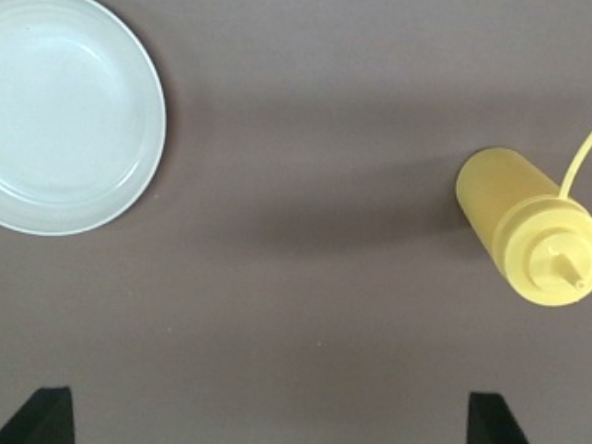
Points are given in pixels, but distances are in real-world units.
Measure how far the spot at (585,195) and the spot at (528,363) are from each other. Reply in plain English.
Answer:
roughly 158mm
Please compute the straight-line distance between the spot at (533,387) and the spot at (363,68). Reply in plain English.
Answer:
Close to 320mm.
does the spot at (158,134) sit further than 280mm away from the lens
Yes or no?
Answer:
Yes.
